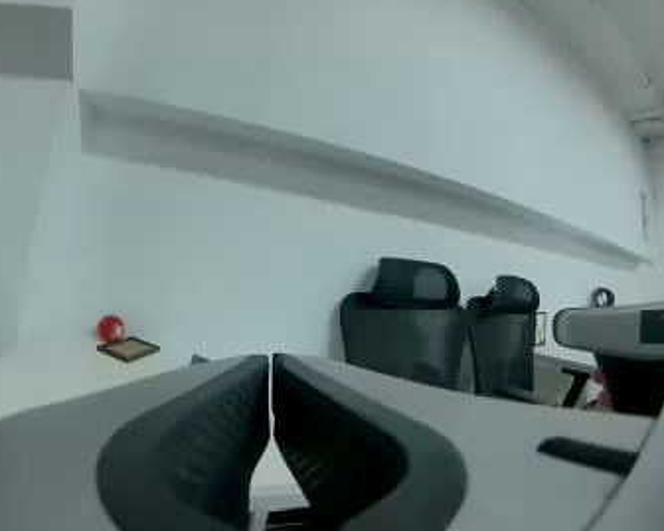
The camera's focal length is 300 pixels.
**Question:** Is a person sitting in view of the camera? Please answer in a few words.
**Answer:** No, nobody is visible.

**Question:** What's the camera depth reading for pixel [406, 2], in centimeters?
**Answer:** Looks like 110.1 centimetres.

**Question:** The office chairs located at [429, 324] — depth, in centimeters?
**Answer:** Looks like 119.2 centimetres.

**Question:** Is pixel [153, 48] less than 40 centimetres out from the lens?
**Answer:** no

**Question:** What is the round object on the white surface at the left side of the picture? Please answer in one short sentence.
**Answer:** It is a shiny red ball.

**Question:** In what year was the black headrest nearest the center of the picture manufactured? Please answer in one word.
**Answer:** Unknown

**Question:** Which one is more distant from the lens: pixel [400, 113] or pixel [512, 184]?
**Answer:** Pixel [512, 184] is more distant.

